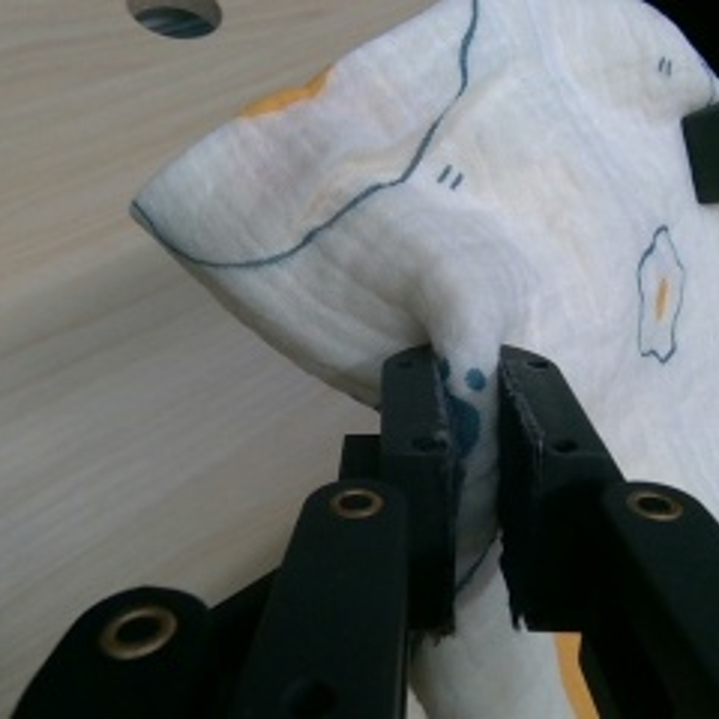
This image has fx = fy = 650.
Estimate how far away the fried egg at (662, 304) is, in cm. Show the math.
Actual size ≈ 2.9 cm
Edges: (662, 229), (662, 360)
Size in pixels = 360 - 229 = 131 px
Distance from the camera = focal length · actual size / size in pixels = 650 · 2.9 / 131 = 14.4 cm
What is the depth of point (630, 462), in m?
0.13
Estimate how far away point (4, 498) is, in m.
0.22
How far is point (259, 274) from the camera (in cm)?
9.4
